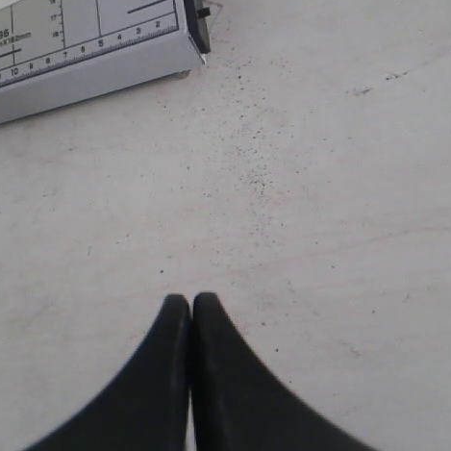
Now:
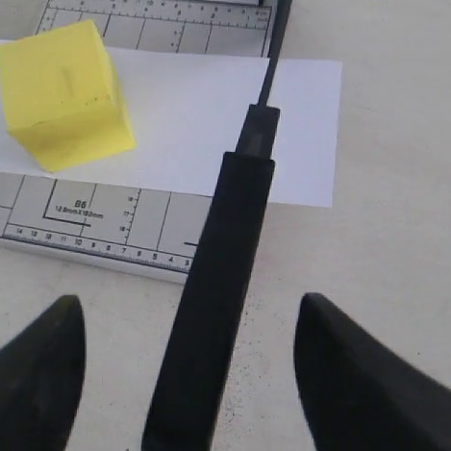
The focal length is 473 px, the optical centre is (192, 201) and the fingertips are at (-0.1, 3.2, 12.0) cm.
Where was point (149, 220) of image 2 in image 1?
[80, 12]
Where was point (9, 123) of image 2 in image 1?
out of view
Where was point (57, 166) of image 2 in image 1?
out of view
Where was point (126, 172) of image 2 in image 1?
out of view
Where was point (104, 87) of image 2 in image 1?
out of view
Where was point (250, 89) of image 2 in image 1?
out of view
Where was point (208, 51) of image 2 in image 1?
out of view
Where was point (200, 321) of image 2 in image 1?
out of view
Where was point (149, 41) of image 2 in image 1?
out of view
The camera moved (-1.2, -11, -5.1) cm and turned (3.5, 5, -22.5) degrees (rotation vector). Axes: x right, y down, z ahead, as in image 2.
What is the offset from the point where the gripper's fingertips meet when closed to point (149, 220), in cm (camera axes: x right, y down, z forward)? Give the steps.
In image 1: (80, 12)
Lens distortion: small
Without the rotation = (80, 12) rotated by (-3.5, -5, 22.5) degrees = (115, 5)
Shift in y = 5 − 220 = -215 px
Pixels from centre = 5 − 201 = -196 px
Depth = (focal length × move down − pixels from centre × move ahead) ÷ shift = (473 × (-11) − (-196) × (-5.1)) ÷ (-215) = (-5203 − 999.6) ÷ (-215) = -6202.6 ÷ (-215) = 28.8 cm
Right of the camera = (x − centre x) × depth ÷ focal length = (149 − 192) × 28.8 ÷ 473 = -2.6 cm
Down from the camera = (y − centre y) × depth ÷ focal length = (220 − 201) × 28.8 ÷ 473 = 1.2 cm
From the fingertips = (right, down, depth) − fingertips = (-2.6, 1.2, 28.8) − (-0.1, 3.2, 12.0) = (-2.5, -2.0, 16.8) cm
Between the fingers? no
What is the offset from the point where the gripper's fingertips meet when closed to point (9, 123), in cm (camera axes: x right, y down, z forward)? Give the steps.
In image 1: out of view, so can't triangulate
Depth ≈ 25.7 cm
Right of the camera = (x − centre x) × depth ÷ focal length = (9 − 192) × 25.7 ÷ 473 = -9.9 cm
Down from the camera = (y − centre y) × depth ÷ focal length = (123 − 201) × 25.7 ÷ 473 = -4.2 cm
From the fingertips = (right, down, depth) − fingertips = (-9.9, -4.2, 25.7) − (-0.1, 3.2, 12.0) = (-9.8, -7.4, 13.7) cm
Between the fingers? no
